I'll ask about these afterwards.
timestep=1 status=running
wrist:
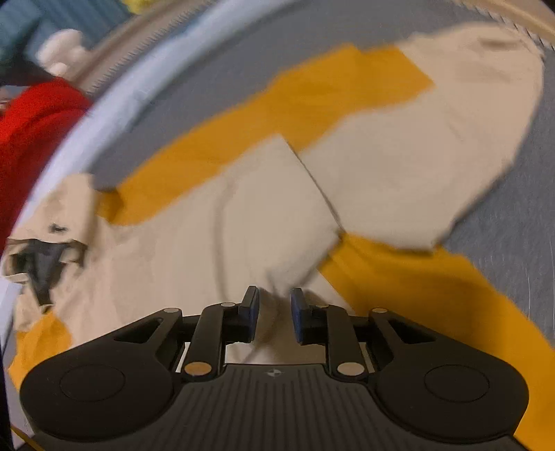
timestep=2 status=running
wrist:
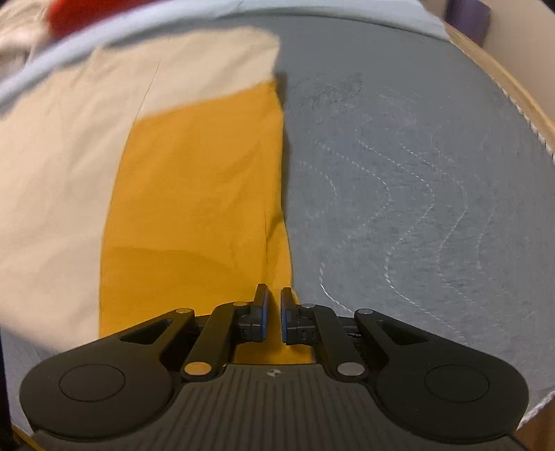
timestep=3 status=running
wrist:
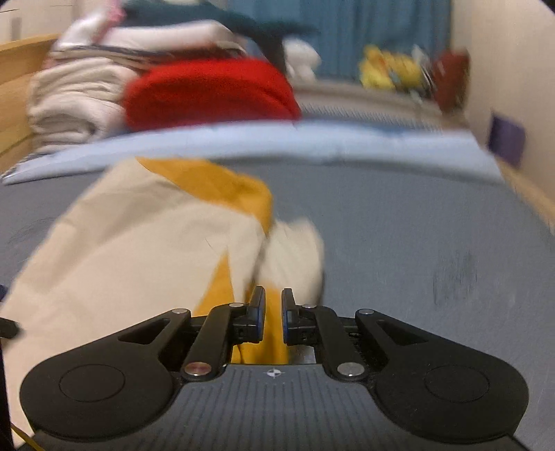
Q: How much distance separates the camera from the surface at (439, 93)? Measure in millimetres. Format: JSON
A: {"result_mm": 1070}
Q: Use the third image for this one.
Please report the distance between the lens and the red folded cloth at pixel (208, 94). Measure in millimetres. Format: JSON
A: {"result_mm": 683}
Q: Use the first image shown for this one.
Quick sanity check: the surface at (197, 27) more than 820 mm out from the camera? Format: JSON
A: {"result": false}
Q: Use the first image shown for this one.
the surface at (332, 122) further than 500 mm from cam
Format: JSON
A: {"result": false}
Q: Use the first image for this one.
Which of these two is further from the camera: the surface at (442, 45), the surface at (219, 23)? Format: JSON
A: {"result": "surface at (219, 23)"}
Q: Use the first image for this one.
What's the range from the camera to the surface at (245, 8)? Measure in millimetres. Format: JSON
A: {"result_mm": 467}
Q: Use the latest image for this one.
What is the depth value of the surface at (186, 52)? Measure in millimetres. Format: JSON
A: {"result_mm": 701}
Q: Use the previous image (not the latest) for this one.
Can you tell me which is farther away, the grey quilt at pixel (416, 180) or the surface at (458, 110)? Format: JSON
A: {"result": "surface at (458, 110)"}
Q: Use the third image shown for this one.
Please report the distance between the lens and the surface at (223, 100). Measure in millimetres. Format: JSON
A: {"result_mm": 699}
